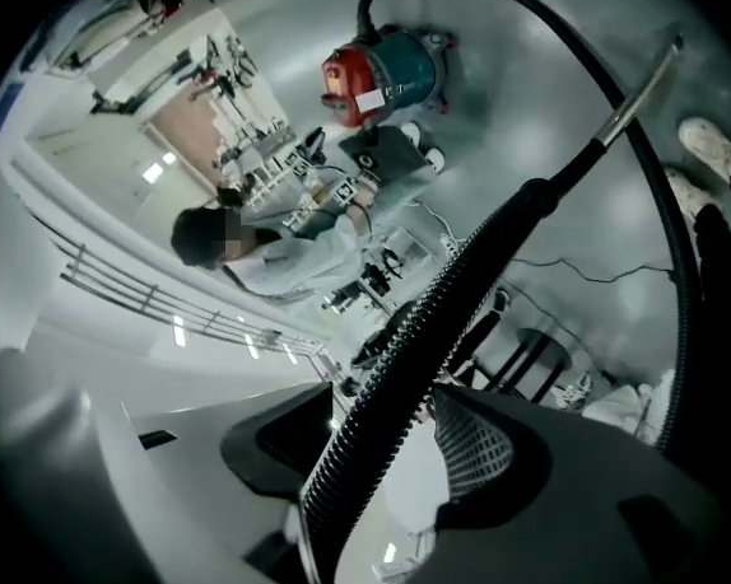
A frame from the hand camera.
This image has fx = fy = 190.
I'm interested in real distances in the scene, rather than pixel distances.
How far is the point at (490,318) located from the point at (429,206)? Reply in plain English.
Around 1.02 m, point to point.
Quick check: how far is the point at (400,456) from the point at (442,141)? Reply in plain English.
I'd say 4.87 m.
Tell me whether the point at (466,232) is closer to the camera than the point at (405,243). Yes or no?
Yes
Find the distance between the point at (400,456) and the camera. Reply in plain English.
3.24 m.
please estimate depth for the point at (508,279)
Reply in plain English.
The depth is 1.13 m.
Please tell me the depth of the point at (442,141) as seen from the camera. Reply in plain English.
The point at (442,141) sits about 0.79 m away.
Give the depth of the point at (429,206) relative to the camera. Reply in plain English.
The camera is 1.28 m from the point at (429,206).
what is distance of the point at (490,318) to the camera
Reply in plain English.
Close to 1.38 m.
